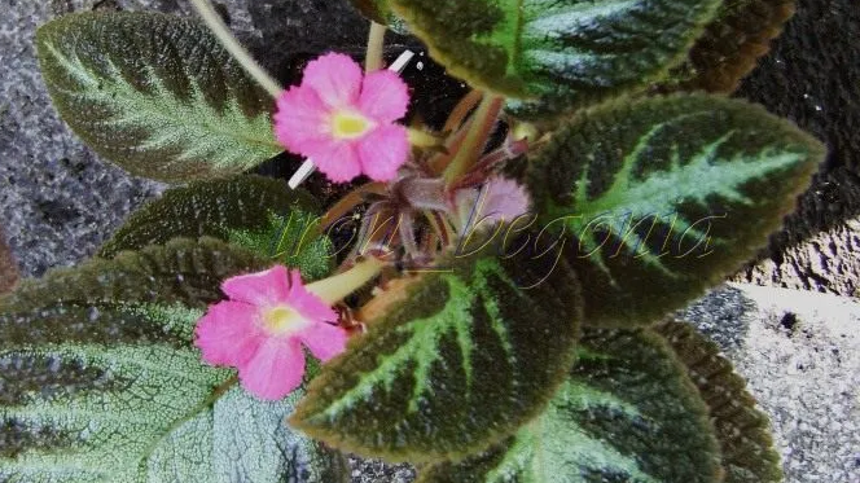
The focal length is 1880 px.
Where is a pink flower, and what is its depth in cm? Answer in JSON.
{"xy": [268, 330], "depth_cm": 34.6}
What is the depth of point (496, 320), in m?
0.36
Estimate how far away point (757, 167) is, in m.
0.33
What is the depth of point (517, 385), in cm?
34.3
